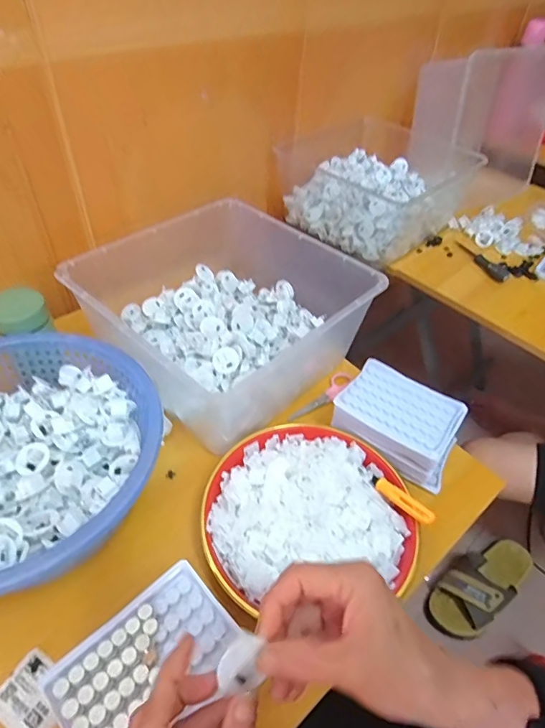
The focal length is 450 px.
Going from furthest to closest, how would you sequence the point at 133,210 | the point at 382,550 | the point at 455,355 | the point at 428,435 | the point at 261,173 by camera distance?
the point at 455,355 → the point at 261,173 → the point at 133,210 → the point at 428,435 → the point at 382,550

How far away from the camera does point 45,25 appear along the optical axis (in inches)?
19.81

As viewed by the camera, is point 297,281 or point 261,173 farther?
point 261,173

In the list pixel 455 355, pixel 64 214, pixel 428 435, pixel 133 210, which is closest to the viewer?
pixel 428 435

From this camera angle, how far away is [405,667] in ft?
0.79

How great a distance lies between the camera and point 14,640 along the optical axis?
42.7 cm

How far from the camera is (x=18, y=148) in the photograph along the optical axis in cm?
54.8

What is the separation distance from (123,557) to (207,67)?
70.3 cm

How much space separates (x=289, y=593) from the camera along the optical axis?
10.24 inches

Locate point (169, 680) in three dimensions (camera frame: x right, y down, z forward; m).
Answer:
(-0.053, 0.163, 0.229)

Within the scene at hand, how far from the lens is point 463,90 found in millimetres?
810

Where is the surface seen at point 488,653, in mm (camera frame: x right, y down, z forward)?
(399, 534, 822)

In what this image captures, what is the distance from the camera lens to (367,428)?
0.51 metres

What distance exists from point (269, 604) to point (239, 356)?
33.7cm

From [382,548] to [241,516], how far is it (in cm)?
14.3

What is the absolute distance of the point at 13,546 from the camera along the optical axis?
36.9 centimetres

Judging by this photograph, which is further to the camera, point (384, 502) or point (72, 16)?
point (72, 16)

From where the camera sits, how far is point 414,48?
0.91 m

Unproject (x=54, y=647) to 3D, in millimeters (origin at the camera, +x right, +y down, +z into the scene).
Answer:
(-217, 281, 442)

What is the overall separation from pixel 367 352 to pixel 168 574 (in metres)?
1.10

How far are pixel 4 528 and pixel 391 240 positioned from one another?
750mm

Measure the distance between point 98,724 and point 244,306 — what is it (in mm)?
470

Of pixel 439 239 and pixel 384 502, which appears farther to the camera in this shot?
pixel 439 239
